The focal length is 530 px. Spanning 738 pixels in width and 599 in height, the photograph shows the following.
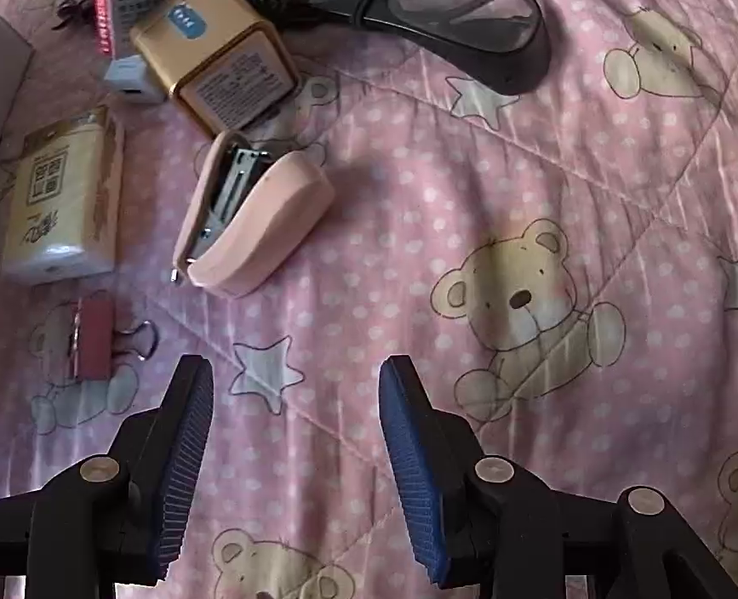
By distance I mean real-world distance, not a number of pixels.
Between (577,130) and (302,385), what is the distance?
5.34 inches

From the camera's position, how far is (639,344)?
15.6cm

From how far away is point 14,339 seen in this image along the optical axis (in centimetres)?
20.2

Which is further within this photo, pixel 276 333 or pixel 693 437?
pixel 276 333

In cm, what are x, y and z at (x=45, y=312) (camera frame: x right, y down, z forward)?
(-14.3, 0.9, 20.3)

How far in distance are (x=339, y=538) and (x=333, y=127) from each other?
0.151m

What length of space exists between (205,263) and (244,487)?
0.079 meters

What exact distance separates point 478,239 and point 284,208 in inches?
2.61

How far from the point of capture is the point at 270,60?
18.5 cm

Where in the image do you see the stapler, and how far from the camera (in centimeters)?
(250, 224), 17.1 centimeters

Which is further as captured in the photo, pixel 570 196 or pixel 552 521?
pixel 570 196

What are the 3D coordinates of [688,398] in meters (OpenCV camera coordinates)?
(0.105, 0.035, 0.147)

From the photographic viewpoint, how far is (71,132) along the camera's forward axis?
197 mm

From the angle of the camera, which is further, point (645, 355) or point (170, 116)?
point (170, 116)

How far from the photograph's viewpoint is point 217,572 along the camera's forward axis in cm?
16.2

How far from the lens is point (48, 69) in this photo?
252 millimetres

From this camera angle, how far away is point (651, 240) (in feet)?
0.536

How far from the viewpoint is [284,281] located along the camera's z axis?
0.186 meters
